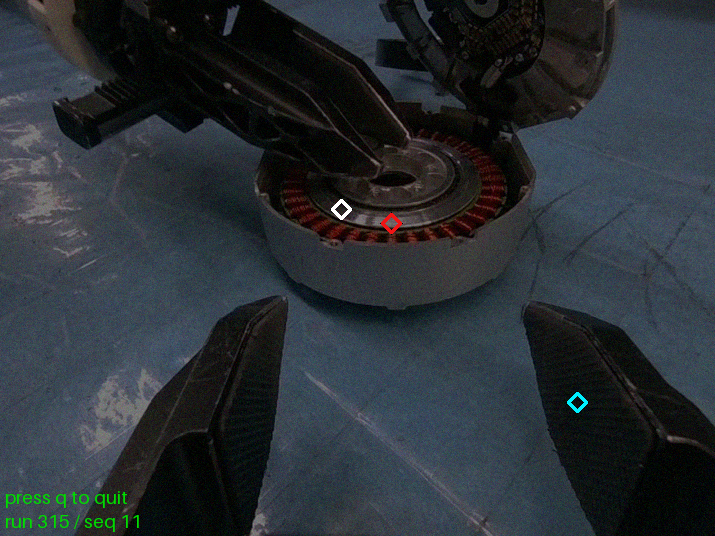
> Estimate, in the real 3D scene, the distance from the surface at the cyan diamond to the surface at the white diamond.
86 mm.
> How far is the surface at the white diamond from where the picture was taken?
139 mm.
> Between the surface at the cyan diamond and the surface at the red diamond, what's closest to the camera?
The surface at the cyan diamond.
